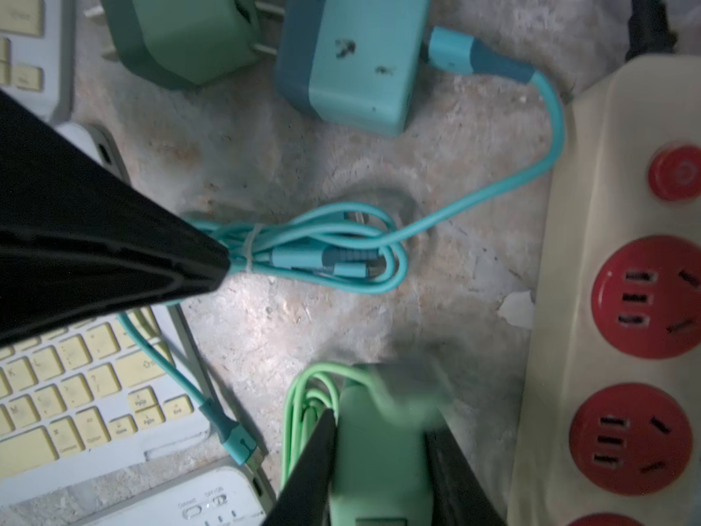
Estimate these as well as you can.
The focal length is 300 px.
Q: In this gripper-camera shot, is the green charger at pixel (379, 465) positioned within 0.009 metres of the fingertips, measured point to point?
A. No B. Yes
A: A.
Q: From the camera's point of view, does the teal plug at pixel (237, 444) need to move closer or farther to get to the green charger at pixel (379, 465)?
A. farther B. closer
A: B.
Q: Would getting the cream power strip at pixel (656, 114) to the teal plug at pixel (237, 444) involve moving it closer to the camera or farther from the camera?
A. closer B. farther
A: B.
